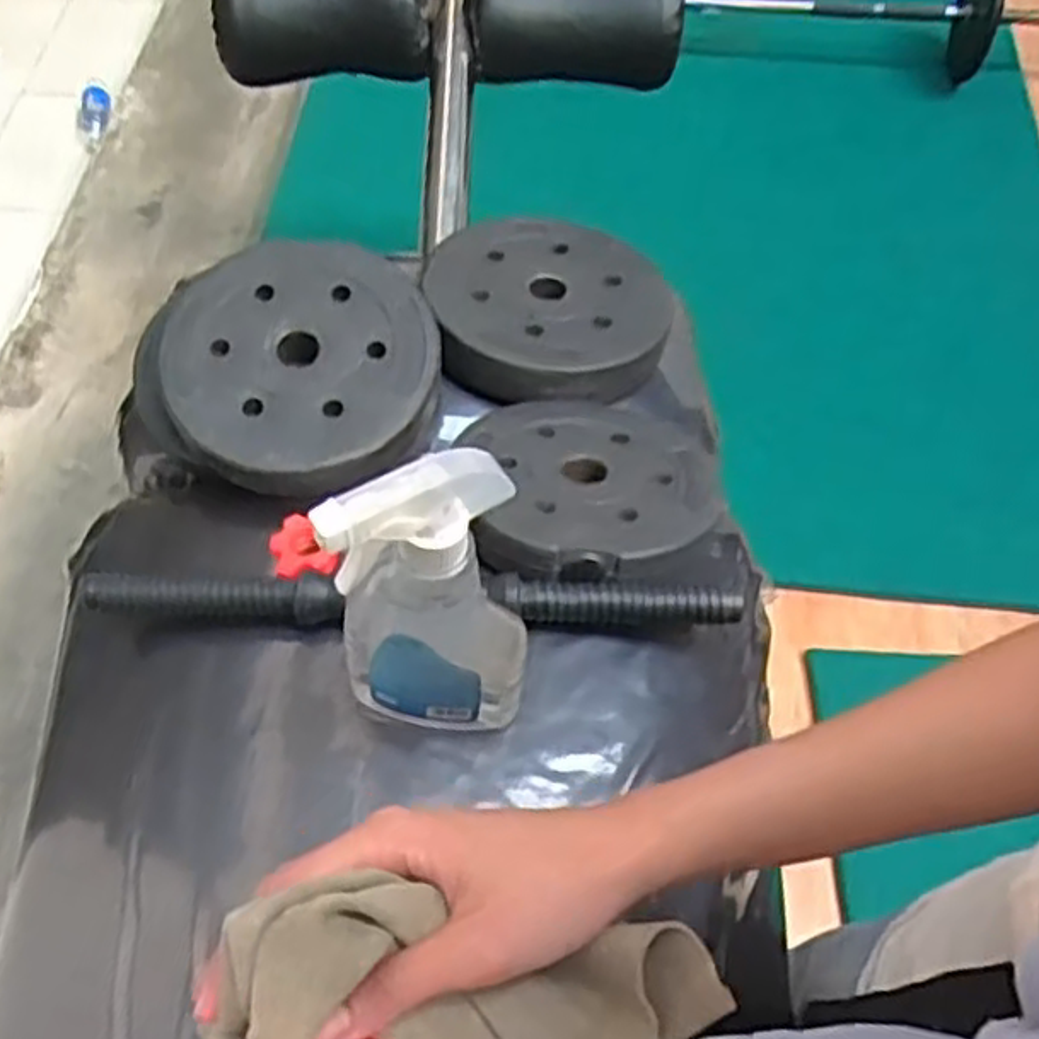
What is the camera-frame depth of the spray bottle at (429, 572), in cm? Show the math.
Opposite edges: (447, 449), (445, 730)
Real span across the line of sight ≈ 13.7 cm
Span in pixels = √((447 - 445)² + (730 - 449)²) = 281 px
Focal length ≈ 1040 px
Depth = focal length · real span / span in pixels = 1040 · 13.7 / 281 = 50.7 cm
